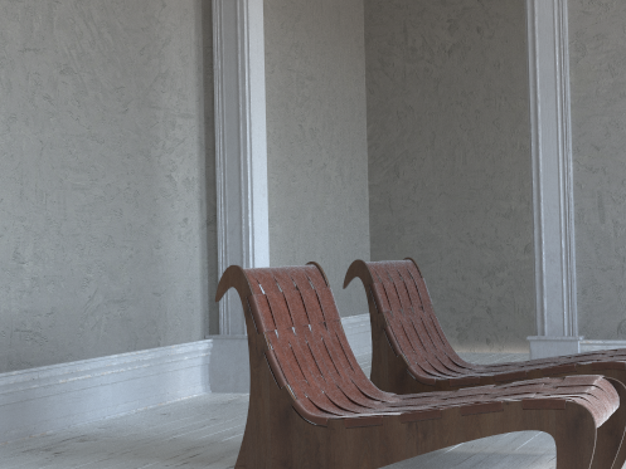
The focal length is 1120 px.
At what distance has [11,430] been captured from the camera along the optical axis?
4649mm

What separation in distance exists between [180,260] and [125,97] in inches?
36.8

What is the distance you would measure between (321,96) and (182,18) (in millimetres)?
1793

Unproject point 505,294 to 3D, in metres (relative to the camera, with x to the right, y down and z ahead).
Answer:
(1.37, 0.43, 7.85)

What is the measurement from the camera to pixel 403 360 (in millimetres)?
3681

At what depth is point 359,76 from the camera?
27.0ft

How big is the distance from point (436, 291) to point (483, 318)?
40 centimetres

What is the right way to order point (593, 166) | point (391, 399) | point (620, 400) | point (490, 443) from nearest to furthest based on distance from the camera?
point (620, 400)
point (391, 399)
point (490, 443)
point (593, 166)

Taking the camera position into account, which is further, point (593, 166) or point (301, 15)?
point (301, 15)

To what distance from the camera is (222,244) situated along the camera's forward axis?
609 cm

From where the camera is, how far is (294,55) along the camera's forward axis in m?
7.22

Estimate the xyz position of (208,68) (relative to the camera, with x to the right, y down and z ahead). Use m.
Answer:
(-0.57, -0.92, 6.17)

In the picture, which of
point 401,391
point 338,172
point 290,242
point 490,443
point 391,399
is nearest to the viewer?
point 391,399

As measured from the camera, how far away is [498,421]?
2.67 meters

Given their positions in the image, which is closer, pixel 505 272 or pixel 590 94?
pixel 590 94

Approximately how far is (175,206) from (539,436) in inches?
95.2

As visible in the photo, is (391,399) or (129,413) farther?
(129,413)

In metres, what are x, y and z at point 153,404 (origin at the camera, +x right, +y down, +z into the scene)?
(-0.79, 0.84, 5.58)

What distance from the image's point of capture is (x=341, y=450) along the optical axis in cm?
284

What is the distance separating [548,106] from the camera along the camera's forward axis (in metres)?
5.34

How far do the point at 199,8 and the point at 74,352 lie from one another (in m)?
2.13

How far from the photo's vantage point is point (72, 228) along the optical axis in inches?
200

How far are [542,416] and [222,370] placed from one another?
3.60 meters
